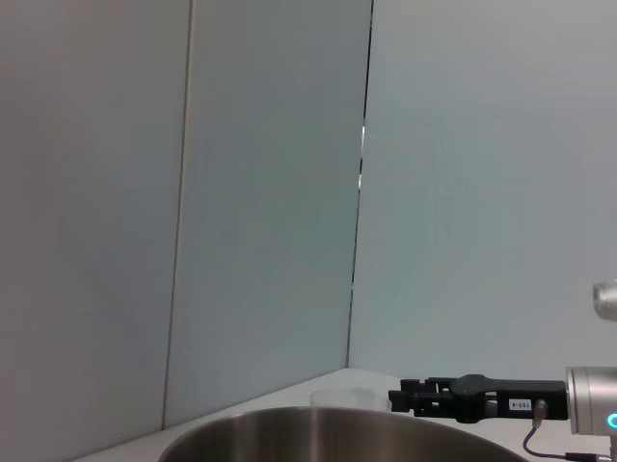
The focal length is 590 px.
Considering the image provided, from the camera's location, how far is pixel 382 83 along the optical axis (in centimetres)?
94.0

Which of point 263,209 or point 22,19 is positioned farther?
point 263,209

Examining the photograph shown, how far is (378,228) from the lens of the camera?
936mm

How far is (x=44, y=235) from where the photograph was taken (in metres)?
0.493

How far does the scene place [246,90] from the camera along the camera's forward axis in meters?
0.700

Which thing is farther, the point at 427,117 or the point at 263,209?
the point at 427,117

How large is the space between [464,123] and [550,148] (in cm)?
12.7

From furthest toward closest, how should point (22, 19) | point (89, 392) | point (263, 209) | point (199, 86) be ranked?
point (263, 209)
point (199, 86)
point (89, 392)
point (22, 19)

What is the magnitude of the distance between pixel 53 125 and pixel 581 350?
2.243 ft

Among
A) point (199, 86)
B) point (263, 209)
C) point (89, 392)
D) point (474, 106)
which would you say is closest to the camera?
point (89, 392)

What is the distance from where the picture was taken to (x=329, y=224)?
2.889ft

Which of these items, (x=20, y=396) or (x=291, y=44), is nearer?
(x=20, y=396)

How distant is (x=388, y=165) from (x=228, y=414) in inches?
18.12

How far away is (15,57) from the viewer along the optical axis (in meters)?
0.462

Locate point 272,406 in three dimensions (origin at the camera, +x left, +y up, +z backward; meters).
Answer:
(0.036, -0.213, -0.721)

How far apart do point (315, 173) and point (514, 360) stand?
38.0 cm

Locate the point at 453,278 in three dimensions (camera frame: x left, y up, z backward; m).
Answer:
(-0.223, -0.067, -0.868)

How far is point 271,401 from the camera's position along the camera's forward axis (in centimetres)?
73.9

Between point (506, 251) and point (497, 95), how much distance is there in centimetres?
22.2

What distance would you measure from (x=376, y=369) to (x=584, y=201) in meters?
0.392

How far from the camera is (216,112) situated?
0.658 meters

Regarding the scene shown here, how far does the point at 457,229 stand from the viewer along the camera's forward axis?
0.867 metres

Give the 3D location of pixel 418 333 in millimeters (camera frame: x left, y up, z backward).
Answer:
(-178, -153, -896)
